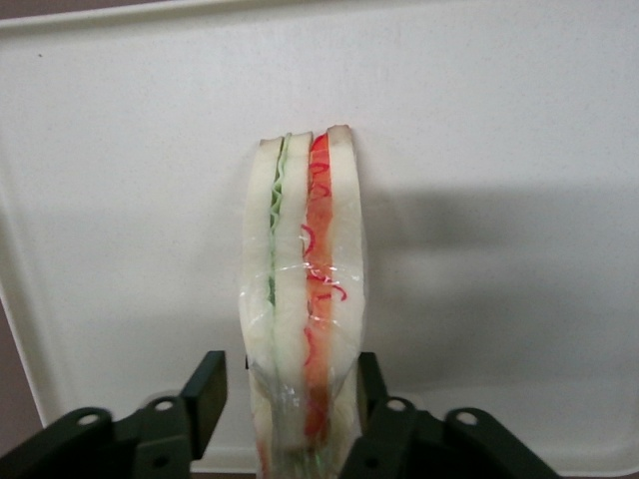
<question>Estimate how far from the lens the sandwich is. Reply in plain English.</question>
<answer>About 14.8 cm.</answer>
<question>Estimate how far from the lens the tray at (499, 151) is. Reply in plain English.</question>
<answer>About 18.9 cm.</answer>
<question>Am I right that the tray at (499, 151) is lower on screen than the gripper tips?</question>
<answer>No.</answer>
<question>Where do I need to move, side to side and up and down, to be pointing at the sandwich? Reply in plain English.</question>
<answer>Approximately 0.5 cm to the right and 3.4 cm up.</answer>
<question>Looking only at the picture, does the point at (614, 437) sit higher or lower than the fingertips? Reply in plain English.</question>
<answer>In the picture, the point at (614, 437) appears lower than the fingertips.</answer>
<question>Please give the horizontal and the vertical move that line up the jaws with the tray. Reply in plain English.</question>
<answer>Move 9.9 cm to the right and 9.3 cm up to align with the tray.</answer>
